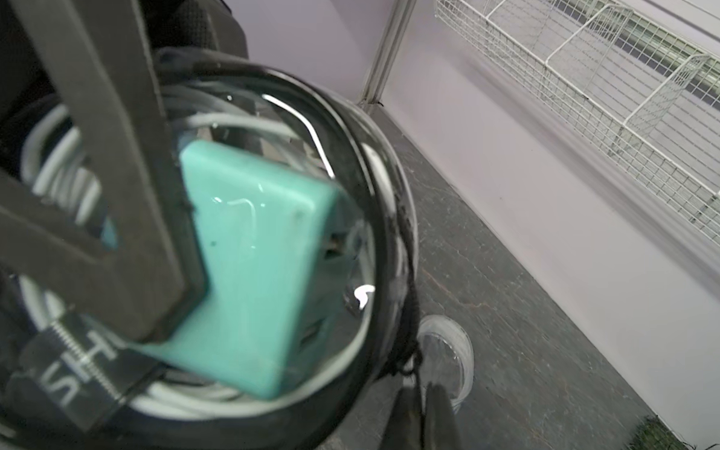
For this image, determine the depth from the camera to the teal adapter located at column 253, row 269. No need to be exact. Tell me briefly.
Roughly 7 cm from the viewpoint.
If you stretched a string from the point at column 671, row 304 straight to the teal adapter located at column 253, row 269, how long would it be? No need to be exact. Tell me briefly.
Roughly 65 cm in a straight line.
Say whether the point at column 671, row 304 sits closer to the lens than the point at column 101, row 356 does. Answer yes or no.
no
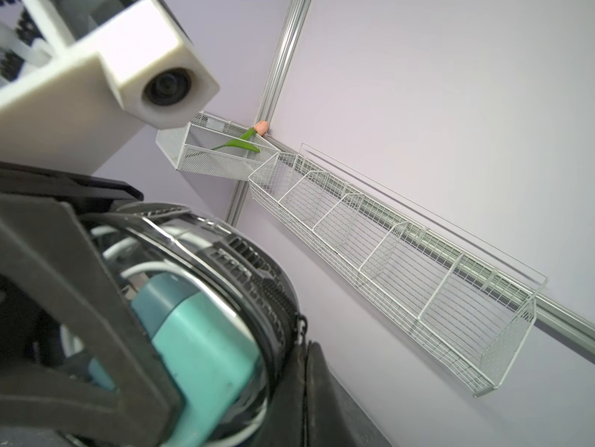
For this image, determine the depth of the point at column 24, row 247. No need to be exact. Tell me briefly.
Roughly 7 cm from the viewpoint.
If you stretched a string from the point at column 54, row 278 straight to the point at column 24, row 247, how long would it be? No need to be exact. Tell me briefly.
Roughly 1 cm in a straight line.
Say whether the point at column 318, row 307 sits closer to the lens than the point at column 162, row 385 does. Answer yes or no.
no
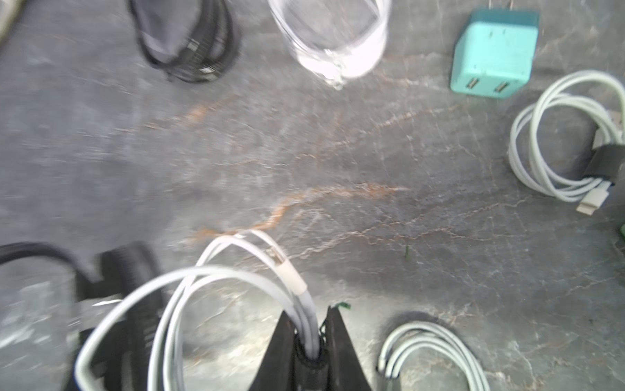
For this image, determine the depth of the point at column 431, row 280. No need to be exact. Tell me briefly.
Roughly 17 cm from the viewpoint.
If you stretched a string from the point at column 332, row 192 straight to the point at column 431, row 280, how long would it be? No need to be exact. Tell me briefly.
Roughly 9 cm in a straight line.
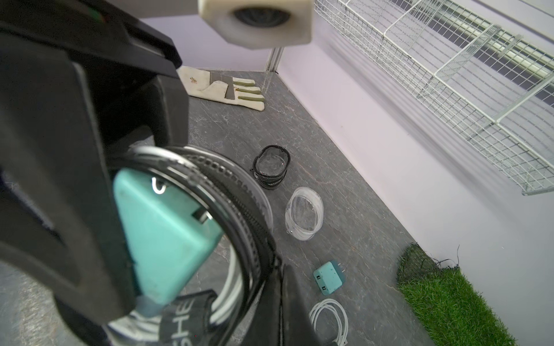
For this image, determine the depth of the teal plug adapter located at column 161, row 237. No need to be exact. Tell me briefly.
Roughly 6 cm from the viewpoint.
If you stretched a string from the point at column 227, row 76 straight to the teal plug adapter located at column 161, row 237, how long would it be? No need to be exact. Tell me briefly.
Roughly 66 cm in a straight line.
